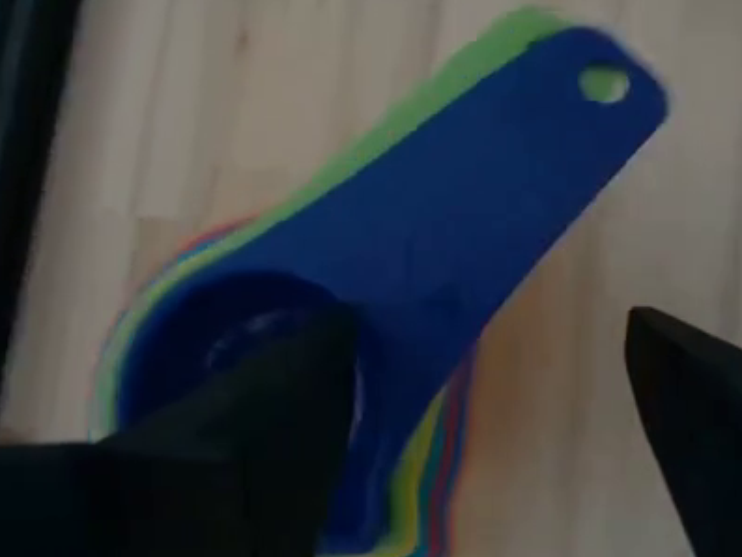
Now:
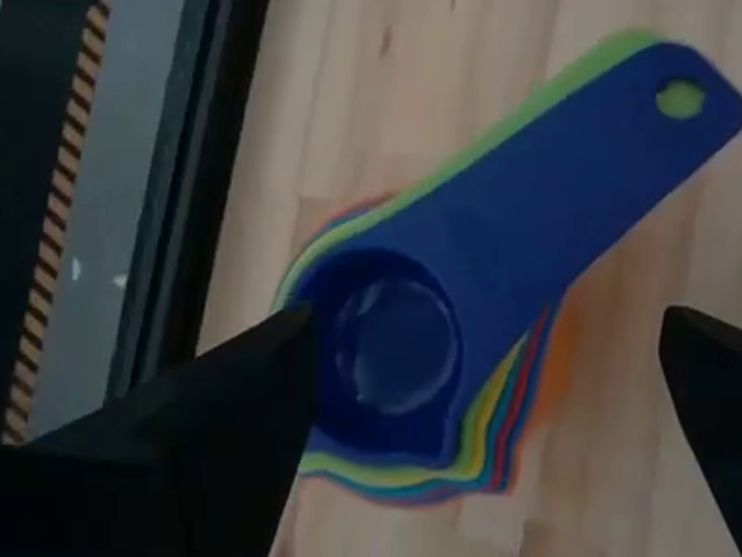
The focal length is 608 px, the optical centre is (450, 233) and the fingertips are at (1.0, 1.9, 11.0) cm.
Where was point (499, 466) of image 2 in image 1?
[435, 541]
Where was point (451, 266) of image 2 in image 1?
[361, 284]
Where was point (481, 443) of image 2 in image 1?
[414, 514]
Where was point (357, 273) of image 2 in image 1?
[231, 304]
